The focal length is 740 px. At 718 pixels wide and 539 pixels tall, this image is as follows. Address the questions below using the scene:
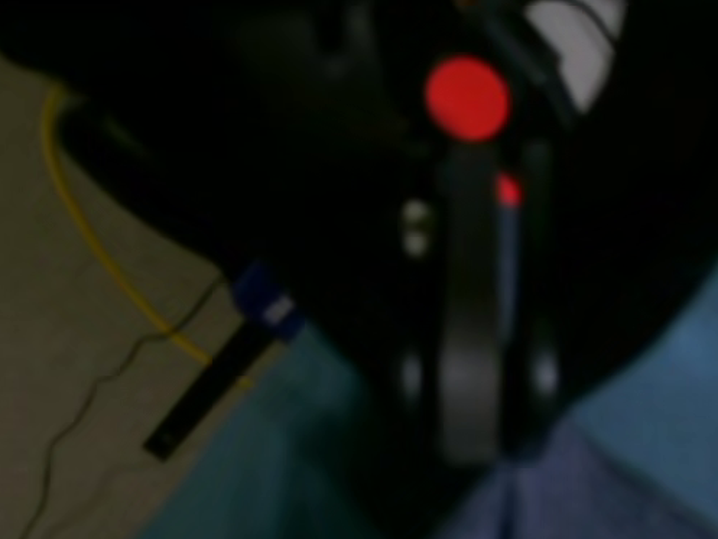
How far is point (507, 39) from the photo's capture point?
0.698ft

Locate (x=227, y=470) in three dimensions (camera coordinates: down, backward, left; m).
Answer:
(0.042, -0.159, 0.028)

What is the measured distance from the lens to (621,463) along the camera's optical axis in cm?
20.7

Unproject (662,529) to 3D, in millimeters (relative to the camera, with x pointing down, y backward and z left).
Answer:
(75, -197, -85)

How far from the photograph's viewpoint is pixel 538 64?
213mm

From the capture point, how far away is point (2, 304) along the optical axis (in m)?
0.966

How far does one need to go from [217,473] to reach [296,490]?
16 mm

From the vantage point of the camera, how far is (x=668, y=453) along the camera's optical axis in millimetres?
230

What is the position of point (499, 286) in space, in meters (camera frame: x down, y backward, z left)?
(0.002, -0.089, -0.016)

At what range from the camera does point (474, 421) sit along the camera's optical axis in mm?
87

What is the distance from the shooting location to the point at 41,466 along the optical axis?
887mm

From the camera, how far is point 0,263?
0.993 meters

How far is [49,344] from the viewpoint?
0.966 meters

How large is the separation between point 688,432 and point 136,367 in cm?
85.7
